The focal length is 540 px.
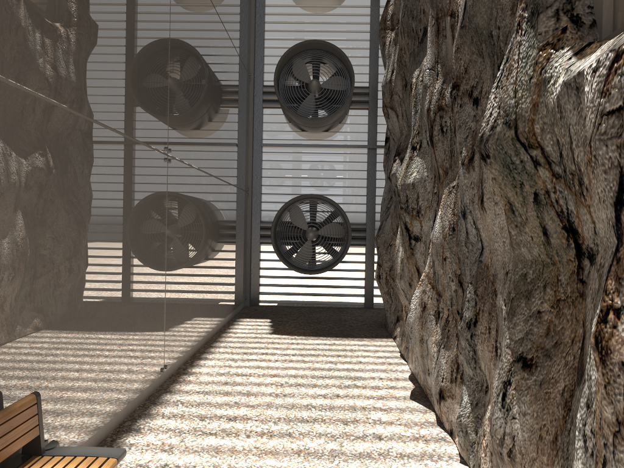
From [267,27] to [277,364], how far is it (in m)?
8.24

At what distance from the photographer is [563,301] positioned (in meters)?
2.71

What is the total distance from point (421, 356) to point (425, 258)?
3.89ft

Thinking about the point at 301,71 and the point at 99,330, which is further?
the point at 301,71

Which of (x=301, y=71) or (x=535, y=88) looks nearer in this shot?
(x=535, y=88)

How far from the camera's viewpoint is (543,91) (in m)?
2.48

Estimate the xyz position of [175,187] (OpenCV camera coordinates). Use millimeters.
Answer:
(-1578, -540, 6262)

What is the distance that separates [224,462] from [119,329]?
57.4 inches

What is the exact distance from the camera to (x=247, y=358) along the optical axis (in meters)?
7.25

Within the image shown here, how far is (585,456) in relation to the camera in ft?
6.83

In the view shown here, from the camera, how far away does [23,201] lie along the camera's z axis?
3126 millimetres

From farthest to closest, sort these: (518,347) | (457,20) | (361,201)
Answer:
(361,201), (457,20), (518,347)

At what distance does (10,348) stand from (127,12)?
9.99ft

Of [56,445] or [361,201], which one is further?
[361,201]

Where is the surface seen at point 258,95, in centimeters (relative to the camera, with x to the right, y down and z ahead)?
(-120, -308, 1206)

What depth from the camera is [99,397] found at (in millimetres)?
4248

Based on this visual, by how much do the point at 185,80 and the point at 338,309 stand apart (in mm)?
6564

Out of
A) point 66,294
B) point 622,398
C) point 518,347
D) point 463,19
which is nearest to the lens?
point 622,398

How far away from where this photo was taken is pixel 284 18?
12.2m

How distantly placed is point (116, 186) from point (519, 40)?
3.25 meters

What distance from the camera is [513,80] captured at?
9.15 ft

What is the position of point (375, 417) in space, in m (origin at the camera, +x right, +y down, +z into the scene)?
(0.60, 1.72, 5.07)

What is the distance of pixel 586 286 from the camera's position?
2501 mm
